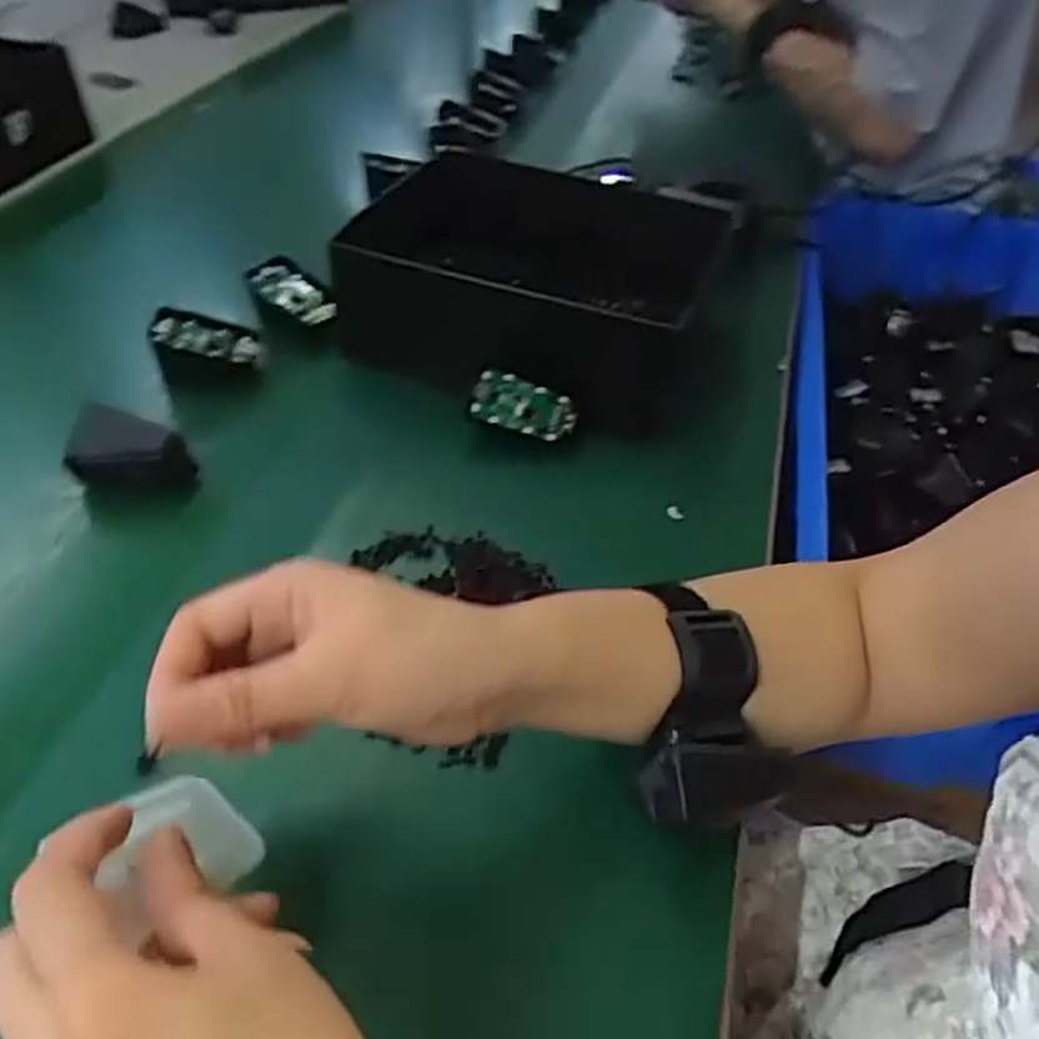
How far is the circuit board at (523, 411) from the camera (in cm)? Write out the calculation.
Edges: (471, 390), (577, 423)
Physical span ≈ 7.0 cm
Span in pixels = sqrt((577 - 471)^2 + (423 - 390)^2) = 111 px
Focal length ≈ 860 px
Depth = focal length * physical span / span in pixels = 860 * 7.0 / 111 = 54.2 cm
